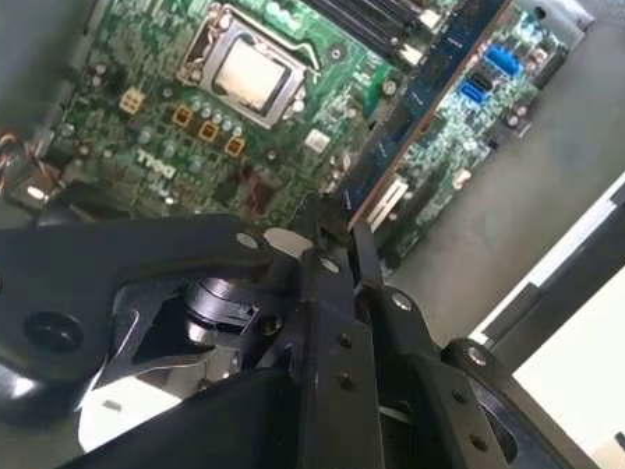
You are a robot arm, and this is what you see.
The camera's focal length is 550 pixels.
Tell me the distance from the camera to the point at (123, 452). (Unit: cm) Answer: 6.2 cm
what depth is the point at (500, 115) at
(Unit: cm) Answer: 35.6 cm
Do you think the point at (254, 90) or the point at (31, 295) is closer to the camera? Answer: The point at (31, 295)
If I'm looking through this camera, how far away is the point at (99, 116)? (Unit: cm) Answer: 35.4 cm
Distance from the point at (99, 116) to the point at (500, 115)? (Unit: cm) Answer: 25.6 cm
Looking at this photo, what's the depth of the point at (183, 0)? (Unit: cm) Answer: 32.4 cm
